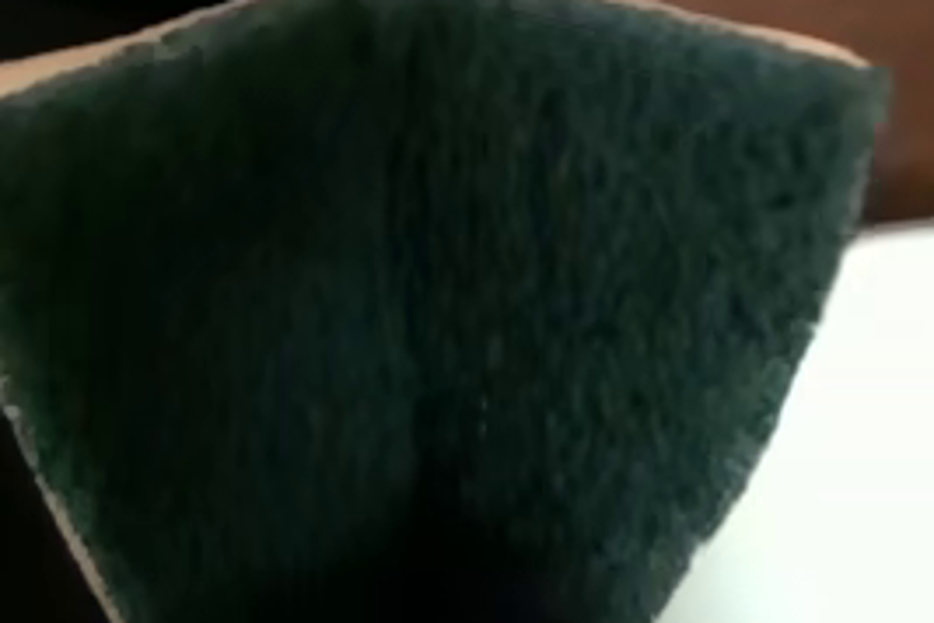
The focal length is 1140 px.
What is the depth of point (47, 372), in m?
0.068
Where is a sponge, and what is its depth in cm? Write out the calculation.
Location: (407, 341)
Edge pixels: (47, 491), (829, 274)
Size in pixels = √((829 - 47)² + (491 - 274)²) = 812 px
Physical size ≈ 4.8 cm
Distance = focal length × physical size / size in pixels = 1140 × 4.8 / 812 = 6.7 cm
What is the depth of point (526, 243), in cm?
6.7
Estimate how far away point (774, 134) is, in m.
0.065
